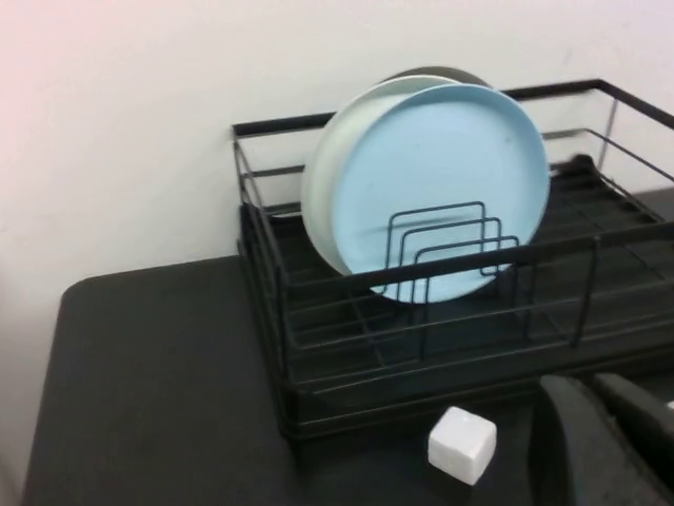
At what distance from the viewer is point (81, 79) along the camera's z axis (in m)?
0.611

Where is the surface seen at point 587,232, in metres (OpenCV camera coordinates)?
(0.269, -0.031, 0.679)

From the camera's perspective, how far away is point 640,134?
76.2 centimetres

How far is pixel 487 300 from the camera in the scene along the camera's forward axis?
0.599 metres

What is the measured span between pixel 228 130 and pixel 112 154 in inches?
4.74

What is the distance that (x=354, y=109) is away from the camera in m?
0.540

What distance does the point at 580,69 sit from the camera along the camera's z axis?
699mm

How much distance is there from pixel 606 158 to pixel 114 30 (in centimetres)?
56.5

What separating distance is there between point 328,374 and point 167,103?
1.046ft

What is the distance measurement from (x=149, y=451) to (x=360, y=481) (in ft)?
0.536

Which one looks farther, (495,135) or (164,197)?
(164,197)

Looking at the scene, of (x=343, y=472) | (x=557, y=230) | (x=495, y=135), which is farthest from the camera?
(x=557, y=230)

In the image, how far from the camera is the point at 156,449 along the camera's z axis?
486mm

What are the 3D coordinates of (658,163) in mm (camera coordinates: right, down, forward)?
(400, -121, 790)

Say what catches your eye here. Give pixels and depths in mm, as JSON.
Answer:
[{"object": "rack", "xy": [316, 364], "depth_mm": 530}]

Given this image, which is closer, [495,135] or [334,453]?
[334,453]

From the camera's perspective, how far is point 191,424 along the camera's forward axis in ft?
1.660

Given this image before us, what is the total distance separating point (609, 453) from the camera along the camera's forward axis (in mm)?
83
